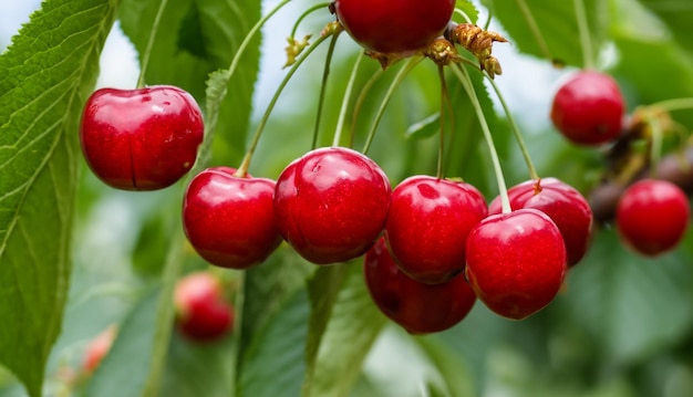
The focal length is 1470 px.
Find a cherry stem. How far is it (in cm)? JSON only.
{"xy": [486, 135], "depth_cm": 30.4}
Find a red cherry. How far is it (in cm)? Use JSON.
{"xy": [141, 136], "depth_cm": 29.1}
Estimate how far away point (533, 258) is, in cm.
27.8
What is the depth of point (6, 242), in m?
0.319
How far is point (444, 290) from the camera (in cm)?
30.7
